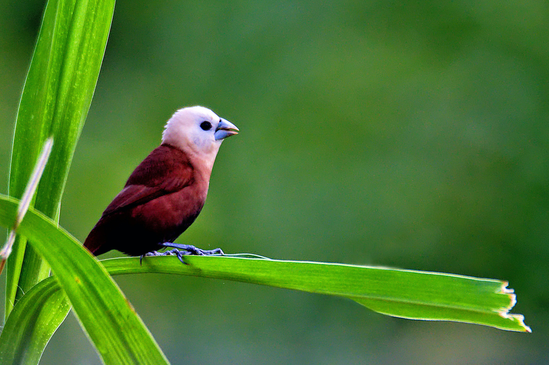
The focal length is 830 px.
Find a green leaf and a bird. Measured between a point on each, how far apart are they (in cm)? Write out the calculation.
Green leaf: at (354, 285), depth ~ 34.3 cm
Bird: at (164, 190), depth ~ 42.9 cm
Difference in the image plane ~ 9.8 cm
Depth difference = 42.9 - 34.3 = 8.6 cm
Distance = sqrt(difference in the image plane**2 + depth difference**2) = sqrt(9.8**2 + 8.6**2) = 13.0 cm
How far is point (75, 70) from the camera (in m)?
0.386
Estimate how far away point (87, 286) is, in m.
0.321
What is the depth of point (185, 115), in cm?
45.4
